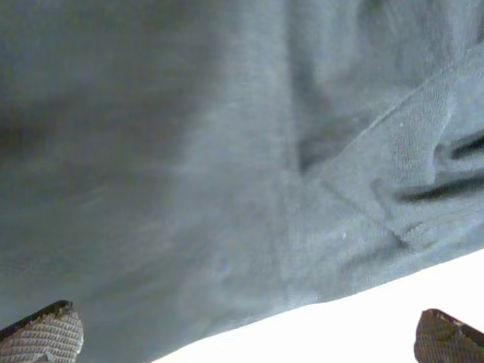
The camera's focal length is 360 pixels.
What's the image-vertical offset of the dark fabric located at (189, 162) from the gripper's line in the wrist camera?
Answer: Up 0.4 in.
Is the tool tip left of the dark fabric? Reply YES or NO.
Answer: NO.
how far in front of the tool tip is the dark fabric, along the approach
Answer: Roughly 3.6 in.
